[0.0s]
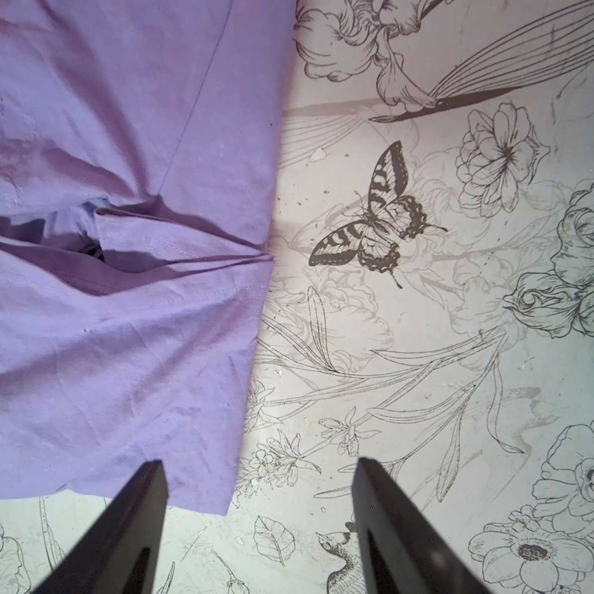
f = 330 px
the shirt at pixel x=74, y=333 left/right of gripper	Left
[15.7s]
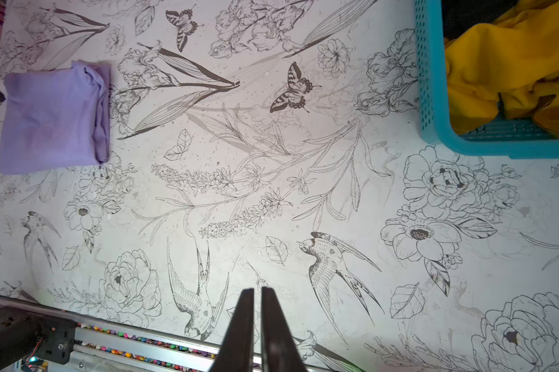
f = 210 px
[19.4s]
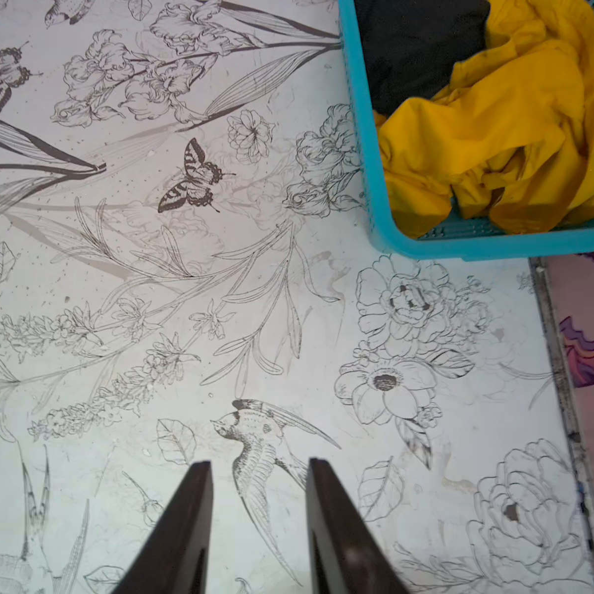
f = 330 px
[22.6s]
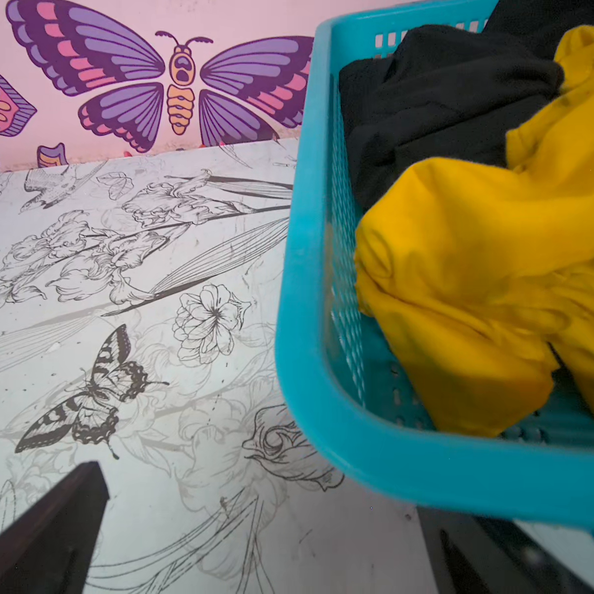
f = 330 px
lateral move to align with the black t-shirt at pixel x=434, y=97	Right by 10.0 centimeters
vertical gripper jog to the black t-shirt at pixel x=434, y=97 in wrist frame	Up by 9.5 centimeters
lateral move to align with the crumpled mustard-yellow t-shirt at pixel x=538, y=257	Right by 9.7 centimeters
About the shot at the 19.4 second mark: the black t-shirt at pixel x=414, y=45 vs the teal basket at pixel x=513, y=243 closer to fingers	The teal basket
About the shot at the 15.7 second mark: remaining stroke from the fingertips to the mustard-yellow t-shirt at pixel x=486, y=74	21.2 centimeters
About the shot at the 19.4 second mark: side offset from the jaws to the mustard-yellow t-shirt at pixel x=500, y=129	Right by 18.7 centimeters
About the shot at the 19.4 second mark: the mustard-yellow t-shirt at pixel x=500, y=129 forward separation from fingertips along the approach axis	22.5 centimeters
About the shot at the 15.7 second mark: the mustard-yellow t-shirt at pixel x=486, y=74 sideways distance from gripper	Right by 26.9 centimeters
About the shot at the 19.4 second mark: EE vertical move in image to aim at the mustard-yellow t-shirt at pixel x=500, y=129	Up
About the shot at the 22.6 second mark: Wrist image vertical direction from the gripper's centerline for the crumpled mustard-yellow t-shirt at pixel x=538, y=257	Up
